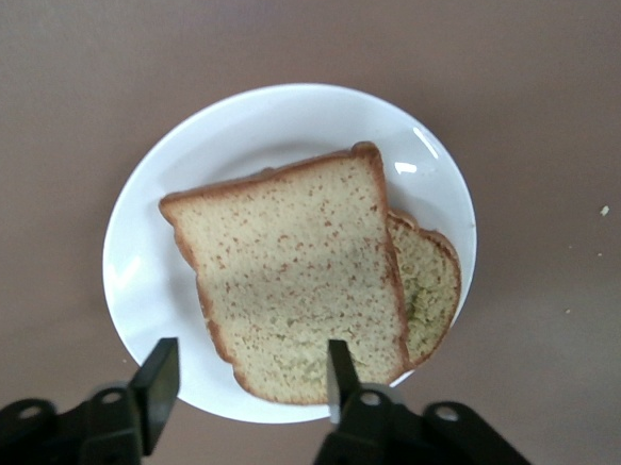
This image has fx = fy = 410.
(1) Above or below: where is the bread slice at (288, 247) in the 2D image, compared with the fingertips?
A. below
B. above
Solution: B
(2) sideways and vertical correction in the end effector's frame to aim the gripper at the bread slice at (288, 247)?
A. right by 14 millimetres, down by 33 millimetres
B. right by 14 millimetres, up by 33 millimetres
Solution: B
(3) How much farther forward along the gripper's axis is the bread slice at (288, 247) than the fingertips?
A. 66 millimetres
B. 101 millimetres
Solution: A
